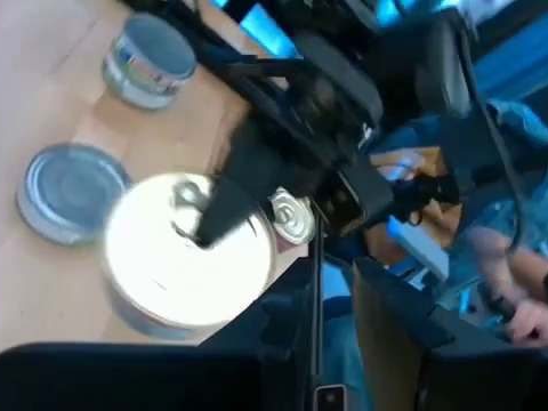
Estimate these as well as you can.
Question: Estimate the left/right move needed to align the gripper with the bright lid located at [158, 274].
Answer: Left by 0.078 m.

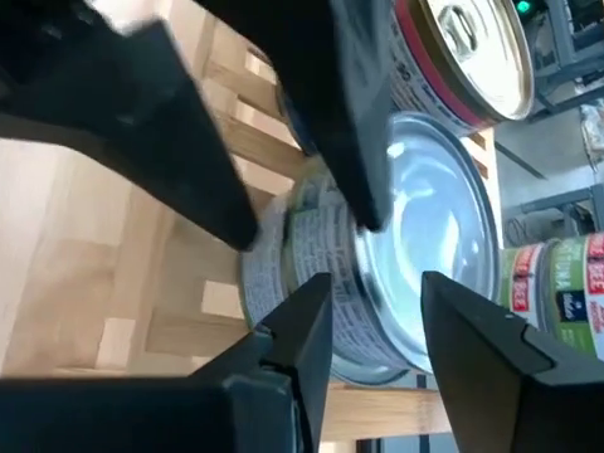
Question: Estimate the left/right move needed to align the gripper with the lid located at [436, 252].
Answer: Right by 0.025 m.

